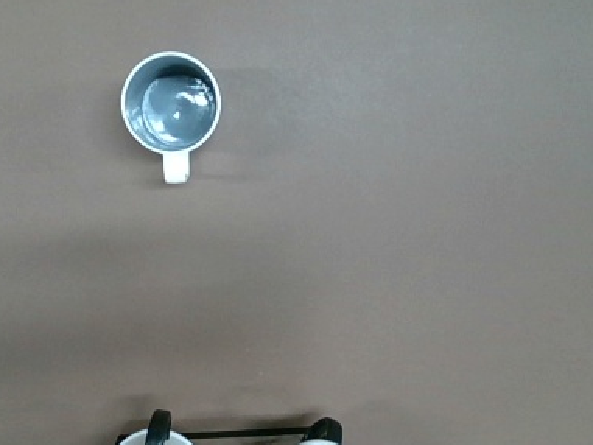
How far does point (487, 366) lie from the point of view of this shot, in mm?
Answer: 660 millimeters.
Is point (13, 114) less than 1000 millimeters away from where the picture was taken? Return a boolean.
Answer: True
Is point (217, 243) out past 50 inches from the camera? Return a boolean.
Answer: False
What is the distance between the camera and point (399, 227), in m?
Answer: 0.629 meters.
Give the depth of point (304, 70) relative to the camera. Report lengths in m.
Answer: 0.599 meters.
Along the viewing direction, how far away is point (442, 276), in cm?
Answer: 64.1 centimeters.
